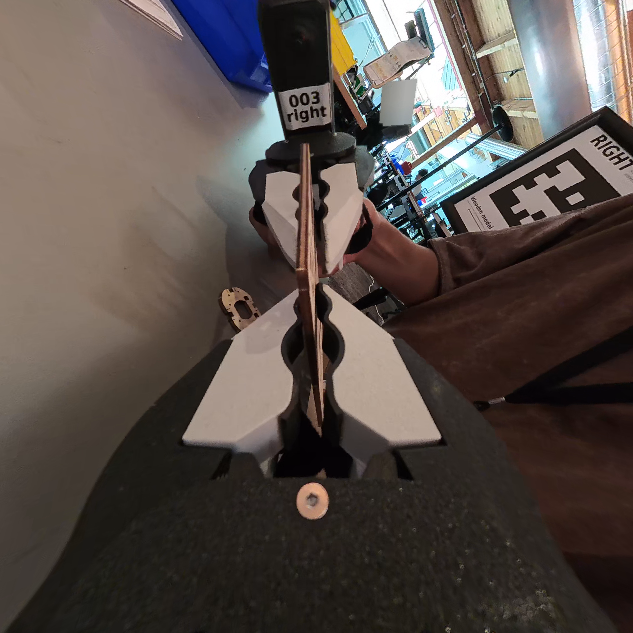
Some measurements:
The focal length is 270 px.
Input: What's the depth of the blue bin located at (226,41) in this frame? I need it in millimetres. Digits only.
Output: 338
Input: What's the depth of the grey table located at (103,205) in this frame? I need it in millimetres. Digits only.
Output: 140
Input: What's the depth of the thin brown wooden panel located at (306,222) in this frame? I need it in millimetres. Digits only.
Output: 97
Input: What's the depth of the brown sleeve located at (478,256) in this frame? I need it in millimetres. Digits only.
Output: 373
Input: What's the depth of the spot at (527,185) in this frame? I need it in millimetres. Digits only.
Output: 546
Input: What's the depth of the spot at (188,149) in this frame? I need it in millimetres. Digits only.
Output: 221
